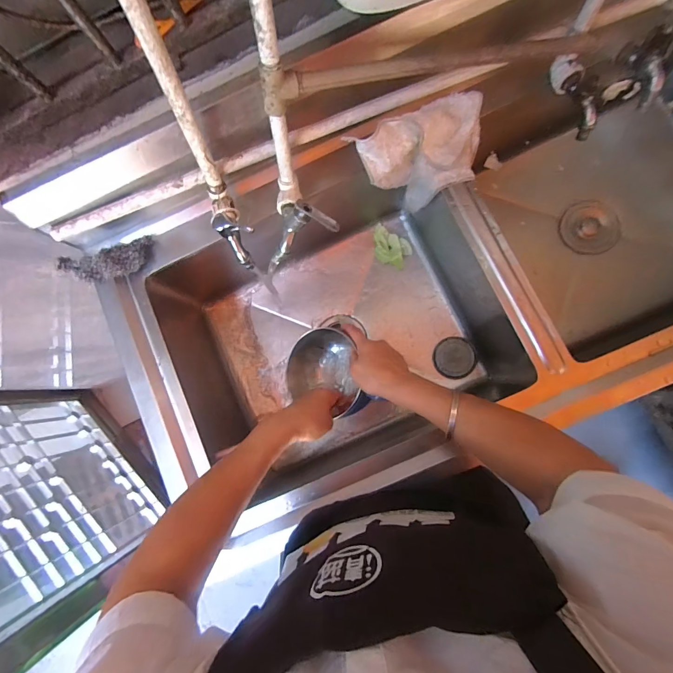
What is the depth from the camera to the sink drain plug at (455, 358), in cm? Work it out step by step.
Opposite edges: (432, 358), (478, 358)
True span parallel to the image plane ~ 9.3 cm
Span in pixels = 478 - 432 = 46 px
Focal length ~ 350 px
Distance from the camera = focal length * true span / span in pixels = 350 * 9.3 / 46 = 70.8 cm
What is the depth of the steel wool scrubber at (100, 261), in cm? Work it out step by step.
Opposite edges: (57, 269), (153, 245)
True span parallel to the image plane ~ 16.1 cm
Span in pixels = sqrt((153 - 57)**2 + (269 - 245)**2) = 99 px
Distance from the camera = focal length * true span / span in pixels = 350 * 16.1 / 99 = 56.9 cm
